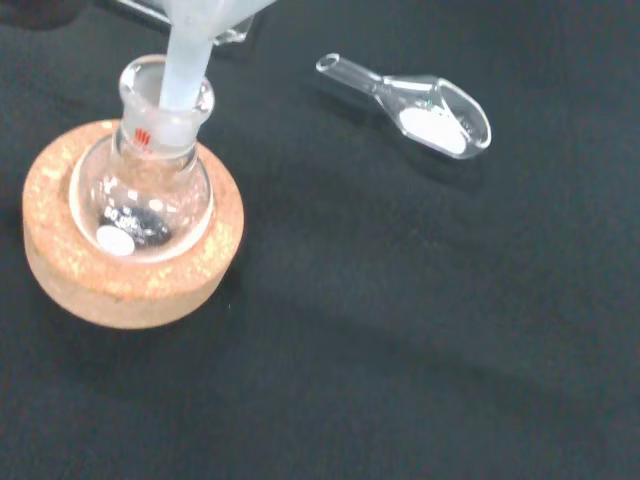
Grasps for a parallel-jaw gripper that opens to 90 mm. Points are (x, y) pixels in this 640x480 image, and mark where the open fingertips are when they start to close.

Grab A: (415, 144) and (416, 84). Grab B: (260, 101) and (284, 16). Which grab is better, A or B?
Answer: A

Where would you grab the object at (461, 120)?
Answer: [[400, 153], [408, 66]]

